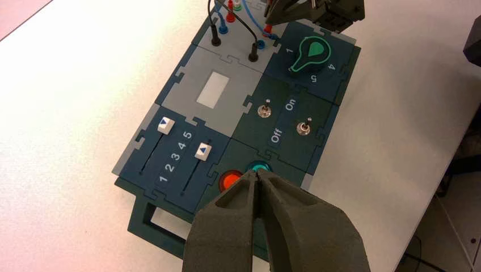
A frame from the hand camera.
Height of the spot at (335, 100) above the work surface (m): 0.09
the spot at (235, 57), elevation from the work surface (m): 0.09
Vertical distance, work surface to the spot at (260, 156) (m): 0.09
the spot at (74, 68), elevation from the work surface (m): 0.00
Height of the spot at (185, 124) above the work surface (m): 0.09
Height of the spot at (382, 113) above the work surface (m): 0.00
